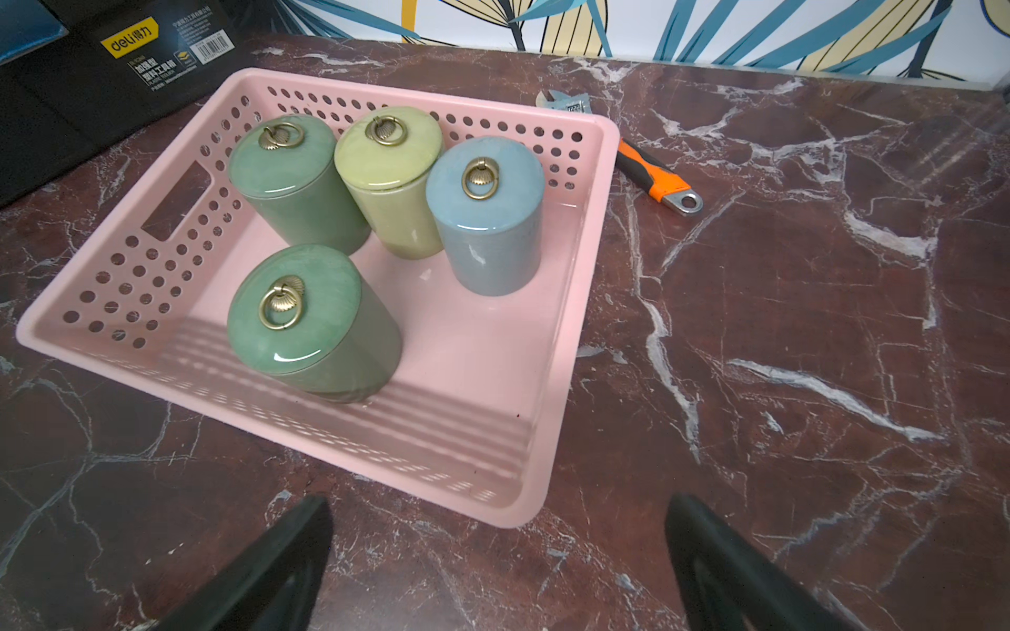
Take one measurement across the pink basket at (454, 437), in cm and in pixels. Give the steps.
True size ≈ 25.7 cm
Edge pixels: (270, 439), (403, 90)
Size in the image = sqrt((403 - 270)^2 + (439 - 90)^2) = 373 px
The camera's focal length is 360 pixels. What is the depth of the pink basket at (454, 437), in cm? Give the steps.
Depth = focal length * true size / size in the image = 360 * 25.7 / 373 = 24.8 cm
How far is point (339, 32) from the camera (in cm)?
50.3
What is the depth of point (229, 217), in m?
0.334
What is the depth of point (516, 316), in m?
0.288
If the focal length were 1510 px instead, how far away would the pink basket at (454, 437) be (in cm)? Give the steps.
Depth = focal length * true size / size in the image = 1510 * 25.7 / 373 = 104.0 cm
